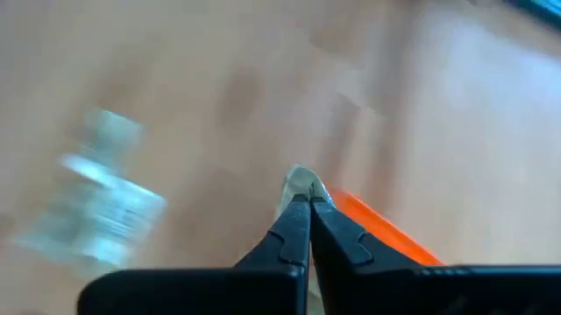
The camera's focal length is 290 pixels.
### Is the spot at [24, 172] set back farther from the camera than the spot at [500, 16]? Answer yes or no.
no

### How far into the scene is the spot at [256, 185], counting from the camera? Give it in centimetres. A rough figure will do.
Roughly 25 cm.

### Estimate depth: the spot at [153, 234]. Give it in centimetres. A rough figure will do.
Looks like 22 cm.

### The spot at [24, 172] is how far from the spot at [444, 244]? Give it in centimetres. A rough figure will do.
Estimated: 37 cm.

### What's the depth of the spot at [523, 223] in this frame? Give it in centimetres. A rough figure will do.
The spot at [523, 223] sits about 32 cm away.

### Does the gap between the lens and the spot at [444, 244] exceed 19 cm? Answer yes or no.
yes

